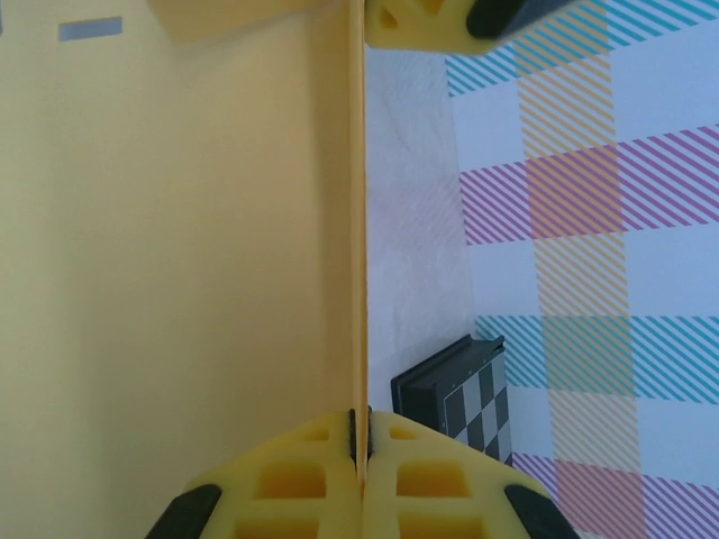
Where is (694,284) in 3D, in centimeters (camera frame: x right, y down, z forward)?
(32.2, 1.3, 41.3)

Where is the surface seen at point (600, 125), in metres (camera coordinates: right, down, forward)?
(0.244, -0.145, 0.434)

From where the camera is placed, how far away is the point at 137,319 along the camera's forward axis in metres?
0.13

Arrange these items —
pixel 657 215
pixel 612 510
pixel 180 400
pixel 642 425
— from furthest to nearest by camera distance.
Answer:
pixel 612 510, pixel 642 425, pixel 657 215, pixel 180 400

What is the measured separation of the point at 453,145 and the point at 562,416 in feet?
1.11

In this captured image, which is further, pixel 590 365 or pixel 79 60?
pixel 590 365

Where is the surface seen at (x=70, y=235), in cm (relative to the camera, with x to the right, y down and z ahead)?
(-8.4, -1.1, 12.9)

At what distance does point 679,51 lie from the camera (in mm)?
390

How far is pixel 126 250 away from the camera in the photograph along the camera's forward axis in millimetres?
129

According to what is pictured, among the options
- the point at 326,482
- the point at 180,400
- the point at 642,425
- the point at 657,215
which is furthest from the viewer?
the point at 642,425

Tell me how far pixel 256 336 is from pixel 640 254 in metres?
0.44

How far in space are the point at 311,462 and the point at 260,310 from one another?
0.06 metres

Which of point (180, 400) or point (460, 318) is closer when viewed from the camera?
point (180, 400)

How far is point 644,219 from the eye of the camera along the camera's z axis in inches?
16.83

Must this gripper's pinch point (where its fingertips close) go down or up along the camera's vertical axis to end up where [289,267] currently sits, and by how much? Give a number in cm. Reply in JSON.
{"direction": "up", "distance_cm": 3.6}

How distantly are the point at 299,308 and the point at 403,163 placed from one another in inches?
12.75

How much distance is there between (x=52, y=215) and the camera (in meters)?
0.13

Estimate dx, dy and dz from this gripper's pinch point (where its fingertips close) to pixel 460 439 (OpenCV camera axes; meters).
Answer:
(0.094, 0.116, 0.302)

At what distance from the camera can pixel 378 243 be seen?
0.38 metres

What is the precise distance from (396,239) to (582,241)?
21.2 cm

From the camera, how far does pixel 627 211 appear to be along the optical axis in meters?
0.43

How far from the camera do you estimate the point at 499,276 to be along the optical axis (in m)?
0.52

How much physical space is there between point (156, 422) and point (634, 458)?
1.708ft

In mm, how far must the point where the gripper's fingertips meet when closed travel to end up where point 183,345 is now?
64

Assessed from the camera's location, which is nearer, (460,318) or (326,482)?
(326,482)

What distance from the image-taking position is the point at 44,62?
5.28 inches

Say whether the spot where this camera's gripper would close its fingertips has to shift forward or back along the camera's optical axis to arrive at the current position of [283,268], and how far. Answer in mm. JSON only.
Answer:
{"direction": "forward", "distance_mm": 31}
